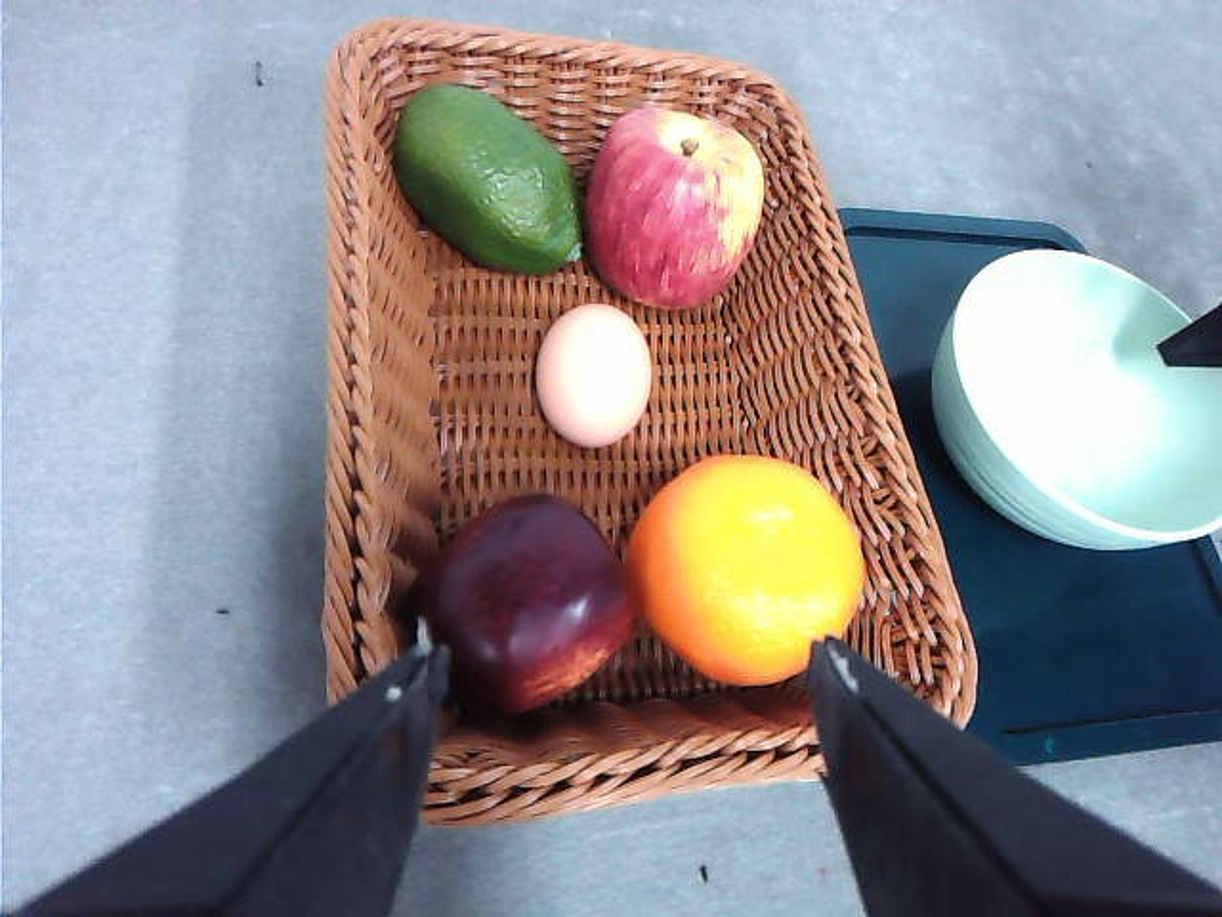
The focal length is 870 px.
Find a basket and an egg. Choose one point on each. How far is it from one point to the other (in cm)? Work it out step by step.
Basket: at (770, 371), depth ≈ 36.0 cm
Egg: at (592, 367), depth ≈ 31.0 cm
Gap in the image plane ≈ 7.1 cm
Depth gap = 36.0 − 31.0 = 5.0 cm
Total distance = √(gap in the image plane² + depth gap²) = √(7.1² + 5.0²) = 8.7 cm
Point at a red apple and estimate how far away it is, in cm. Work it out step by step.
Location: (676, 180)
Opposite edges: (649, 302), (695, 117)
Size in pixels = √((695 − 649)² + (302 − 117)²) = 191 px
Real size ≈ 7.3 cm
Depth = focal length × real size / size in pixels = 870 × 7.3 / 191 = 33.3 cm
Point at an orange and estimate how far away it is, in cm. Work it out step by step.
Location: (745, 553)
Opposite edges: (664, 640), (828, 493)
Size in pixels = √((828 − 664)² + (640 − 493)²) = 220 px
Real size ≈ 7.2 cm
Depth = focal length × real size / size in pixels = 870 × 7.2 / 220 = 28.5 cm
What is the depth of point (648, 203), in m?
0.321
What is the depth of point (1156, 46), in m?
0.610
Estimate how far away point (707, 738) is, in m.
0.245
